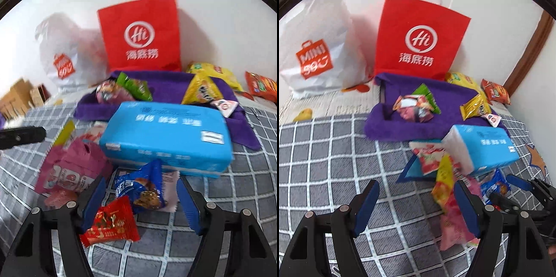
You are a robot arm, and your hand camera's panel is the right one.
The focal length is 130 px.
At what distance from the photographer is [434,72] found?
0.36 metres

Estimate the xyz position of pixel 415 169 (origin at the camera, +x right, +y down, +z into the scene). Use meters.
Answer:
(-0.003, 0.049, 0.206)

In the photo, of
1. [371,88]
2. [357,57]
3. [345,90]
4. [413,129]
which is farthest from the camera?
[371,88]

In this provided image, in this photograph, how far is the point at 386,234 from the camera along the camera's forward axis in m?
0.13

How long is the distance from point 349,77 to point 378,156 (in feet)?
0.77

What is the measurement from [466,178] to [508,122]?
1.345 feet

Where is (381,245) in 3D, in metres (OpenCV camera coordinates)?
(-0.046, 0.133, 0.118)

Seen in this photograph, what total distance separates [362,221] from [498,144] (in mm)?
243

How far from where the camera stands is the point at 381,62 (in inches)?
11.97

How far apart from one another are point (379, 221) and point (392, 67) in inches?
14.14

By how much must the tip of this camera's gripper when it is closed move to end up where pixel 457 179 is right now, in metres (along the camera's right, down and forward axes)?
(0.049, 0.003, 0.017)

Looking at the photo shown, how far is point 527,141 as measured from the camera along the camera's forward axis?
1.295ft

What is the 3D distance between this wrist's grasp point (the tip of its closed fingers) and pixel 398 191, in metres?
0.06

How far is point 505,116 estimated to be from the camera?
0.43 metres

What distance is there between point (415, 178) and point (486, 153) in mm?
122

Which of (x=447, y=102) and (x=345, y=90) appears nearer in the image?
(x=345, y=90)

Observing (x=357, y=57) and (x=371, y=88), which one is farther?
(x=371, y=88)

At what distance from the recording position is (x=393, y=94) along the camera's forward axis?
1.022 feet

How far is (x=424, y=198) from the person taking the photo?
17.9 centimetres

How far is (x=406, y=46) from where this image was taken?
0.934 feet

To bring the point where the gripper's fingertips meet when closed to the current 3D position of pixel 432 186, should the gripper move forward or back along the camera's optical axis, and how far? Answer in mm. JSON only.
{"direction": "forward", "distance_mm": 68}

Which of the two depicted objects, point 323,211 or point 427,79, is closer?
point 323,211

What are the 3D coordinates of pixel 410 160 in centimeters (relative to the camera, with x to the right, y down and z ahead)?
(-1.1, 3.7, 21.3)

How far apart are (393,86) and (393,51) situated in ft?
0.33

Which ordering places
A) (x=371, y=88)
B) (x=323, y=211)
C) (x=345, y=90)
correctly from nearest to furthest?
(x=323, y=211), (x=345, y=90), (x=371, y=88)

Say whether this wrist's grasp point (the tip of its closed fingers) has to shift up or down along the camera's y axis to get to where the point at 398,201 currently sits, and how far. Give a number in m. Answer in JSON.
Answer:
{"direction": "down", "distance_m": 0.043}

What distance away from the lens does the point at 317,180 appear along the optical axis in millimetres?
147
